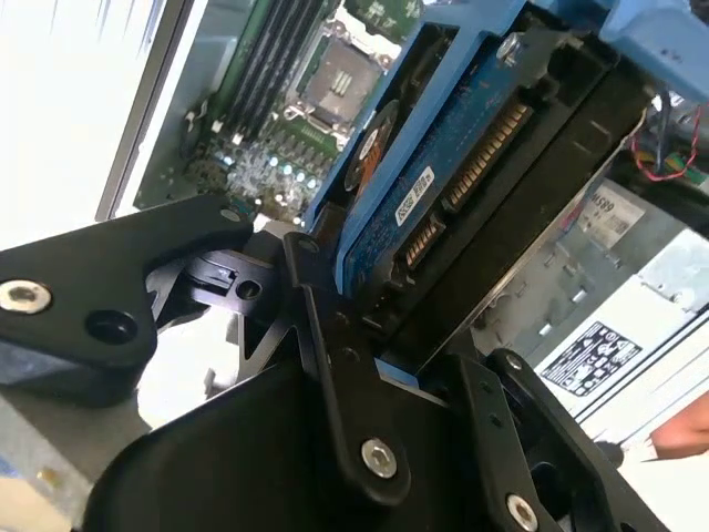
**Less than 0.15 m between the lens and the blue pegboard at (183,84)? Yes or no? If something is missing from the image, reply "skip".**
skip

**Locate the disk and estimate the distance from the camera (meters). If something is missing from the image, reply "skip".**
(442,166), 0.102 m

